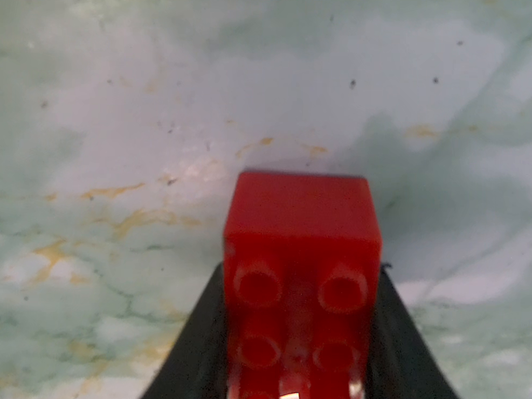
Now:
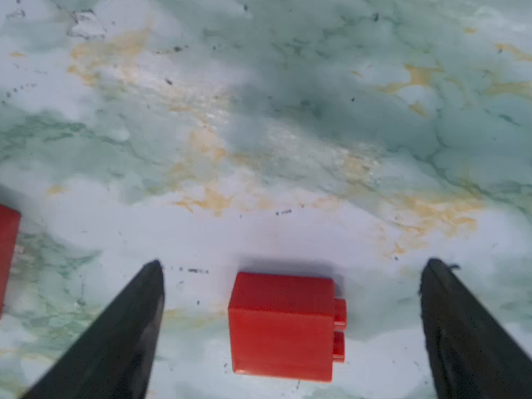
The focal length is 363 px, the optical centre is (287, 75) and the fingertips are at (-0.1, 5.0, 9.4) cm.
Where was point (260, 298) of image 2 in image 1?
out of view
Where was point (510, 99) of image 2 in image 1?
[141, 230]
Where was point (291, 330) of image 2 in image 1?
out of view
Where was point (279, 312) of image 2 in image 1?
out of view
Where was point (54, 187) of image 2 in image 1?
out of view
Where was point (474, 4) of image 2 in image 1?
[33, 175]
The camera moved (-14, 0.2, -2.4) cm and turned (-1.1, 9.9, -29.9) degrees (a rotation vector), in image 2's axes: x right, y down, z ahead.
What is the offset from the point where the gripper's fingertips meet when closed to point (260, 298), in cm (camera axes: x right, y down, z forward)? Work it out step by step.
Match in image 1: out of view, so can't triangulate
Estimated depth ≈ 13.3 cm
Right of the camera ≈ -1.0 cm
Down from the camera ≈ 7.7 cm
From the fingertips = (right, down, depth) - fingertips = (-1.0, 7.7, 13.3) - (-0.1, 5.0, 9.4) = (-0.9, 2.7, 3.9) cm
Between the fingers? no
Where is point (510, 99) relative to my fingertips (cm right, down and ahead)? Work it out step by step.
Match in image 1: (141, 230)
Lens distortion: small
Without the rotation = (141, 230) rotated by (1.1, -9.9, 29.9) degrees = (1, 119)
Shift in x = 1 - 510 = -509 px
Pixels from centre = 1 - 287 = -286 px
Depth = (focal length × move right - pixels from centre × move ahead) / shift = (363 × (-14) - (-286) × (-2.4)) / (-509) = (-5082 - 686.4) / (-509) = -5768.4 / (-509) = 11.3 cm
Right of the camera = (x - centre x) × depth / focal length = (510 - 287) × 11.3 / 363 = 6.9 cm
Down from the camera = (y - centre y) × depth / focal length = (99 - 75) × 11.3 / 363 = 0.7 cm
From the fingertips = (right, down, depth) - fingertips = (6.9, 0.7, 11.3) - (-0.1, 5.0, 9.4) = (7.0, -4.3, 1.9) cm
Between the fingers? no
